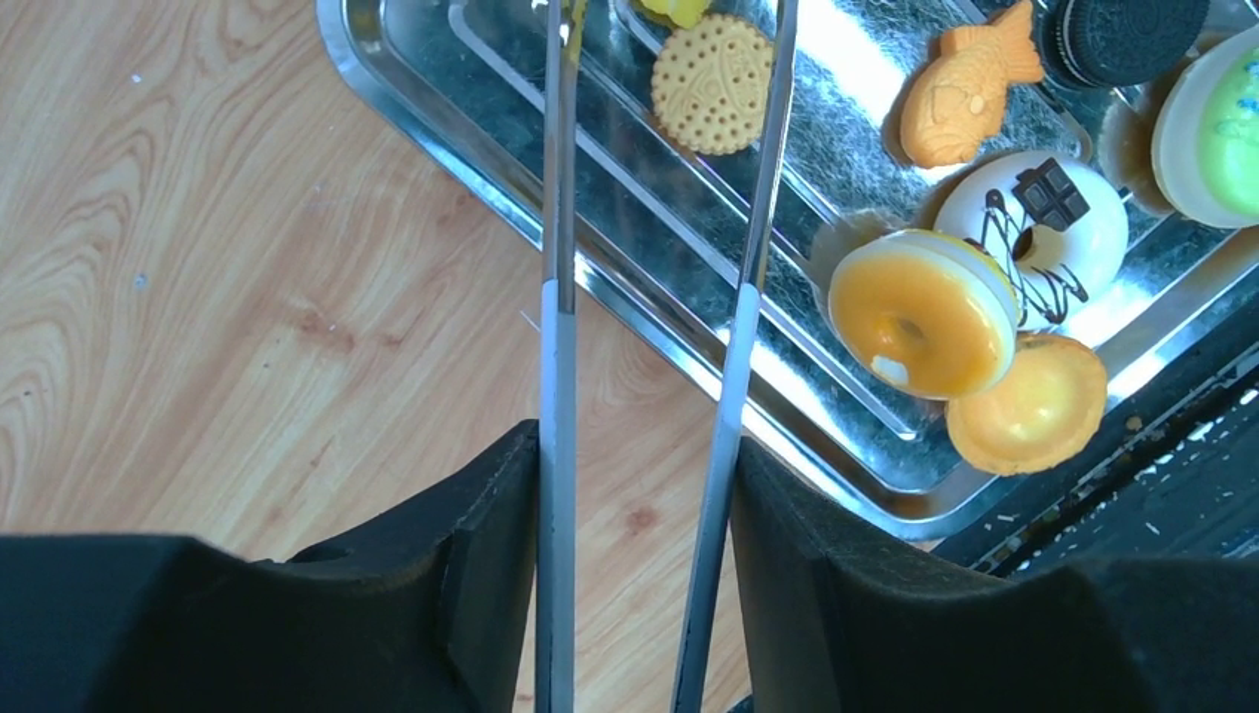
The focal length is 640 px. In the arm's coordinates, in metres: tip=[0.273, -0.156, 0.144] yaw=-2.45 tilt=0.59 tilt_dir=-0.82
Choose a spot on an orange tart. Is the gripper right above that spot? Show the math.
Orange tart: pixel (1028, 401)
Spot straight below the gripper: (654, 324)
Error right in the image ≈ 0.151 m
Error up in the image ≈ -0.023 m
Image right, in the arm's axes = (cos(yaw), sin(yaw)) = (cos(-2.45), sin(-2.45)) = (-0.770, -0.638)
Image up, in the arm's axes = (-sin(yaw), cos(yaw)) = (0.638, -0.770)
Move = error right × image right + error up × image up = 0.151 × (-0.770, -0.638) + (-0.023) × (0.638, -0.770) = (-0.131, -0.079) m
Target = tip + move = (0.273, -0.156) + (-0.131, -0.079) = (0.142, -0.235) m
Length of the move = √((-0.131)² + (-0.079)²) = 0.153 m
Lined up (within 0.02 m)? 0.153 ≥ 0.02, so no
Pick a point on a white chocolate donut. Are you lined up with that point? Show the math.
White chocolate donut: pixel (1040, 216)
Spot straight below the gripper: (654, 324)
Error right in the image ≈ 0.135 m
Error up in the image ≈ 0.050 m
Image right, in the arm's axes = (cos(yaw), sin(yaw)) = (cos(-2.45), sin(-2.45)) = (-0.770, -0.638)
Image up, in the arm's axes = (-sin(yaw), cos(yaw)) = (0.638, -0.770)
Move = error right × image right + error up × image up = 0.135 × (-0.770, -0.638) + 0.050 × (0.638, -0.770) = (-0.072, -0.125) m
Target = tip + move = (0.273, -0.156) + (-0.072, -0.125) = (0.201, -0.281) m
Length of the move = √((-0.072)² + (-0.125)²) = 0.144 m
Lined up (within 0.02 m)? 0.144 ≥ 0.02, so no
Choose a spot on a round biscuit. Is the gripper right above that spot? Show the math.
Round biscuit: pixel (713, 83)
Spot straight below the gripper: (654, 324)
Error right in the image ≈ 0.020 m
Error up in the image ≈ 0.093 m
Image right, in the arm's axes = (cos(yaw), sin(yaw)) = (cos(-2.45), sin(-2.45)) = (-0.770, -0.638)
Image up, in the arm's axes = (-sin(yaw), cos(yaw)) = (0.638, -0.770)
Move = error right × image right + error up × image up = 0.020 × (-0.770, -0.638) + 0.093 × (0.638, -0.770) = (0.044, -0.084) m
Target = tip + move = (0.273, -0.156) + (0.044, -0.084) = (0.317, -0.240) m
Length of the move = √(0.044² + (-0.084)²) = 0.095 m
Lined up (within 0.02 m)? 0.095 ≥ 0.02, so no
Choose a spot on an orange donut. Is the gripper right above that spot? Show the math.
Orange donut: pixel (922, 311)
Spot straight below the gripper: (654, 324)
Error right in the image ≈ 0.094 m
Error up in the image ≈ 0.017 m
Image right, in the arm's axes = (cos(yaw), sin(yaw)) = (cos(-2.45), sin(-2.45)) = (-0.770, -0.638)
Image up, in the arm's axes = (-sin(yaw), cos(yaw)) = (0.638, -0.770)
Move = error right × image right + error up × image up = 0.094 × (-0.770, -0.638) + 0.017 × (0.638, -0.770) = (-0.062, -0.073) m
Target = tip + move = (0.273, -0.156) + (-0.062, -0.073) = (0.211, -0.229) m
Length of the move = √((-0.062)² + (-0.073)²) = 0.096 m
Lined up (within 0.02 m)? 0.096 ≥ 0.02, so no
